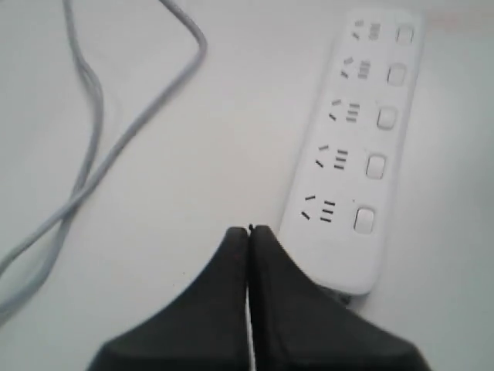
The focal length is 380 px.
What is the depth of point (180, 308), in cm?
7.0
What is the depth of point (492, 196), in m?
0.278
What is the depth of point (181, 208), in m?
0.325
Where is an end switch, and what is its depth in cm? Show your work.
Location: (363, 220)
Endpoints: (362, 232), (367, 208)
Size in the image = √((367 − 362)² + (232 − 208)²) = 25 px
Real size ≈ 1.8 cm
Depth = focal length × real size / size in the image = 380 × 1.8 / 25 = 27.4 cm
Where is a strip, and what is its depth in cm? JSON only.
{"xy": [363, 148], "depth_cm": 28.8}
